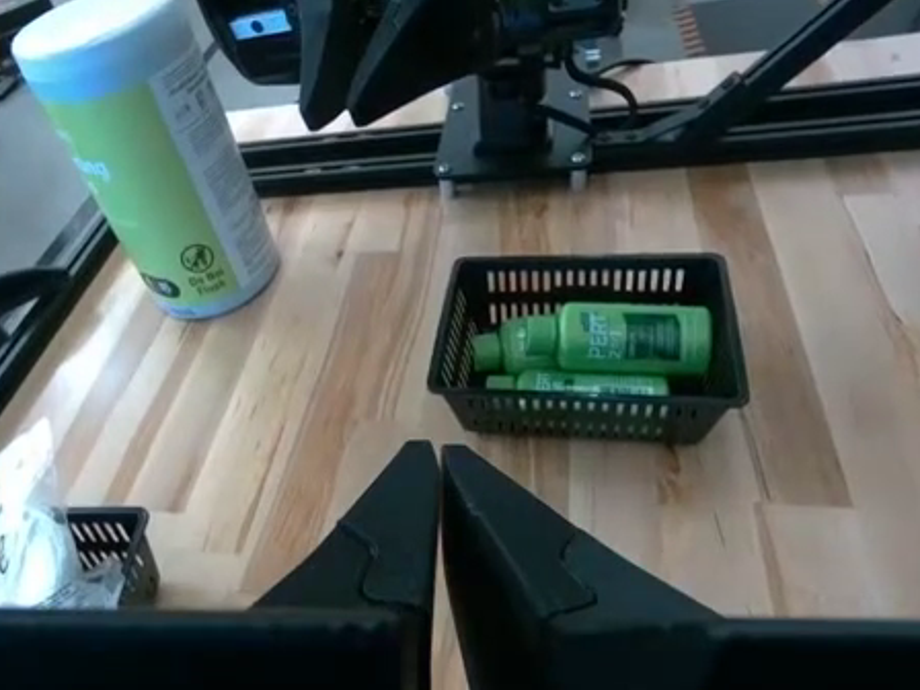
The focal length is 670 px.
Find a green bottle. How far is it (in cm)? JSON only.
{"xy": [617, 339], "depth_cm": 37.2}
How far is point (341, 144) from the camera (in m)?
0.635
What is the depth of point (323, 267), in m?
0.541
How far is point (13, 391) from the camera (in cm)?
51.3
